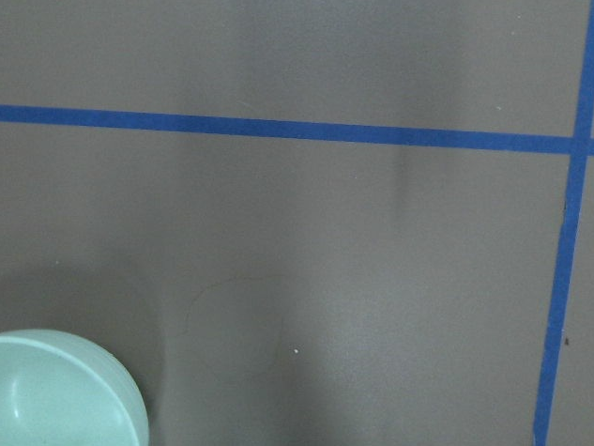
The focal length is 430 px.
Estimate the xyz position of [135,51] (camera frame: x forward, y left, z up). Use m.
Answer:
(0.255, 0.095, 0.101)

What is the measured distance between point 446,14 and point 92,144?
22.2 centimetres

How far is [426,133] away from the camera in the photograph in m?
0.255

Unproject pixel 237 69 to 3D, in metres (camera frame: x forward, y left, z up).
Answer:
(0.254, 0.035, 0.091)

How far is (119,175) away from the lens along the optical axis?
0.870ft

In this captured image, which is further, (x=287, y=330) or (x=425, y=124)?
(x=287, y=330)

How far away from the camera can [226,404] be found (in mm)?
284

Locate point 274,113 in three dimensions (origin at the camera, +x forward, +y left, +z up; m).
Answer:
(0.257, 0.013, 0.065)

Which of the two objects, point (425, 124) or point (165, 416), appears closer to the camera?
point (425, 124)

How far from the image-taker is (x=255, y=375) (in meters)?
0.281

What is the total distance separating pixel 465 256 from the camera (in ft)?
0.869

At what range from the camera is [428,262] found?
0.266 m

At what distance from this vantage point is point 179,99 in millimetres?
258

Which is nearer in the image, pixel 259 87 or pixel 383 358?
pixel 259 87

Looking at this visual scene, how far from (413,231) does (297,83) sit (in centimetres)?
11.3

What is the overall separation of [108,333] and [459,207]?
0.235 meters

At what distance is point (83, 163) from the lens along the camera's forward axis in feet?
0.870

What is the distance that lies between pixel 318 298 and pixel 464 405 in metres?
0.117

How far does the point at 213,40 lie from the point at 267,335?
182mm

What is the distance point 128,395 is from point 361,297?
14.6 cm

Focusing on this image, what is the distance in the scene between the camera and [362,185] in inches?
10.28
